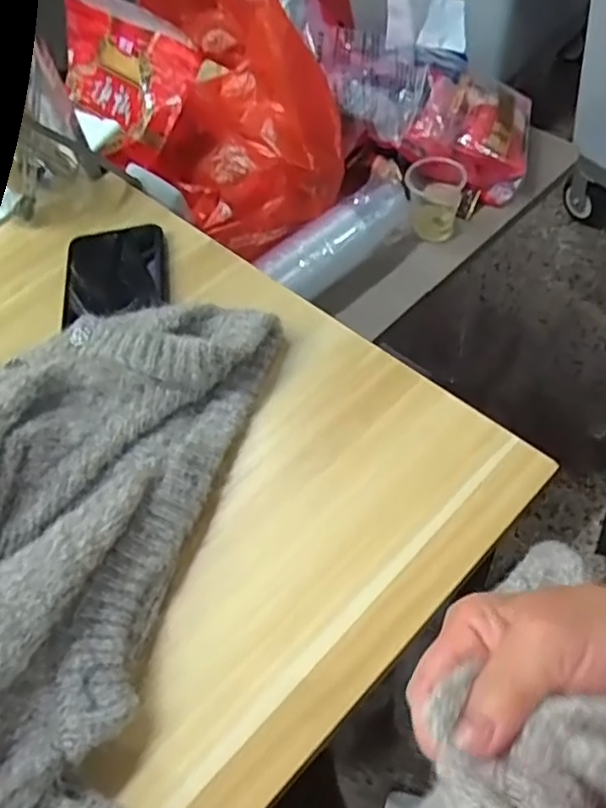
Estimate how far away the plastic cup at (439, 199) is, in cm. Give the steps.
Opposite edges: (435, 157), (435, 243)
Physical size ≈ 10.1 cm
Apparent size = 243 − 157 = 86 px
Focal length ≈ 660 px
Distance = focal length × physical size / apparent size = 660 × 10.1 / 86 = 77.5 cm
